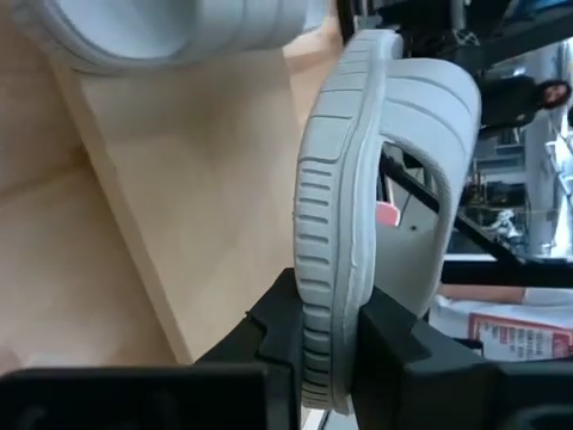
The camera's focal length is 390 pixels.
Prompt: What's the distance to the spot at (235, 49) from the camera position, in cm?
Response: Roughly 17.3 centimetres.

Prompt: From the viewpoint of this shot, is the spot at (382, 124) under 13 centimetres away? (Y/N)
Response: Y.

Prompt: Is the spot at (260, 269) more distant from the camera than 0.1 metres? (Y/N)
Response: Y.

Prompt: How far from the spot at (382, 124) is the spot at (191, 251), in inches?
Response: Roughly 5.6 inches.

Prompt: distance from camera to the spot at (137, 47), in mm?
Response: Roughly 138 millimetres.

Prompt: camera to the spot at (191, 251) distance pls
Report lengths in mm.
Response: Roughly 210 millimetres.

